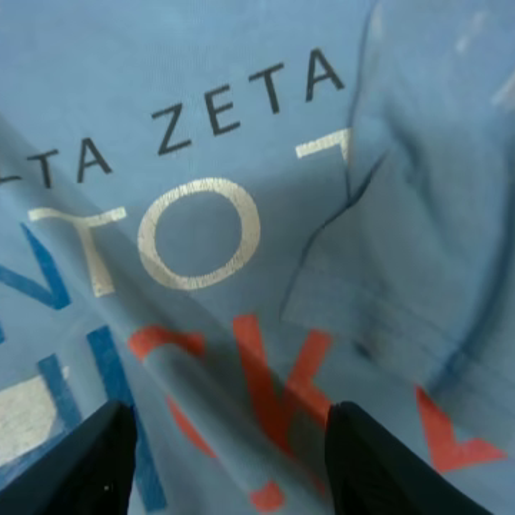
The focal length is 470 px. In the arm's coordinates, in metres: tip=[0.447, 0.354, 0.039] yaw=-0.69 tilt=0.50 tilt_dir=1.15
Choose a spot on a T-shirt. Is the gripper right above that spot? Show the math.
T-shirt: at (76, 170)
Going straight down, the gripper lands at: (251, 380)
Gap right in the picture: about -0.058 m
Gap up in the picture: about 0.066 m
Picture right, in the arm's axes = (cos(yaw), sin(yaw)) = (cos(-0.69), sin(-0.69)) = (0.771, -0.637)
Picture up, in the arm's axes = (-sin(yaw), cos(yaw)) = (0.637, 0.771)
Move = gap right * picture right + gap up * picture up = -0.058 * (0.771, -0.637) + 0.066 * (0.637, 0.771) = (-0.003, 0.088) m
New position = tip + move = (0.447, 0.354) + (-0.003, 0.088) = (0.444, 0.442) m
Distance to move = sqrt((-0.003)^2 + 0.088^2) = 0.088 m
Lined up (within 0.02 m)? 0.088 >= 0.02, so no
